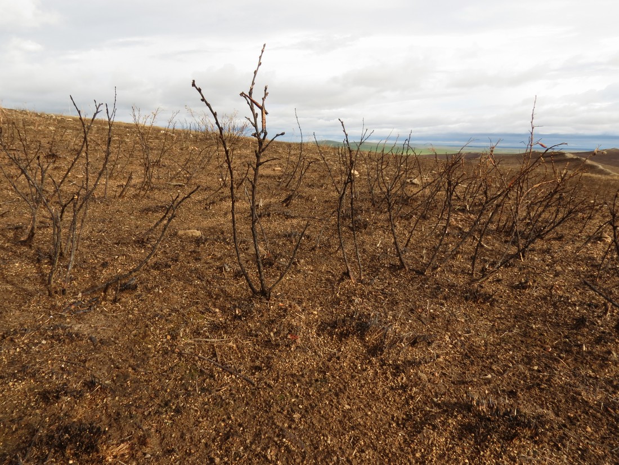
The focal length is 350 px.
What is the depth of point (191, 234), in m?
4.016
